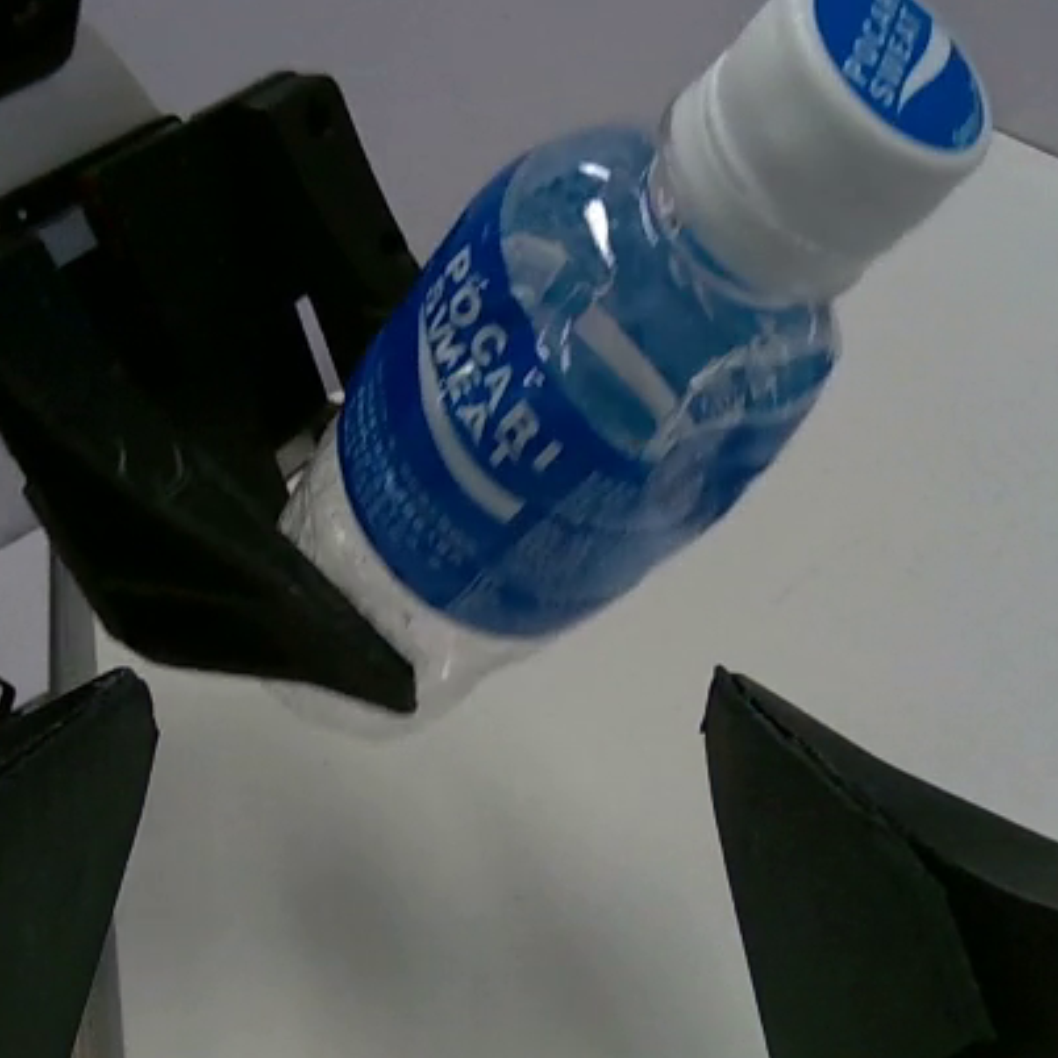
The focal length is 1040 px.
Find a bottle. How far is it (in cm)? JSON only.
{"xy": [614, 340], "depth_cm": 13.9}
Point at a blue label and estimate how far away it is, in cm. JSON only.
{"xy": [888, 46], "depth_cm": 11.3}
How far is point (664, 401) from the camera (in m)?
0.14
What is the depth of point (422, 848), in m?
0.50
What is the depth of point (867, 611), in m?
0.48
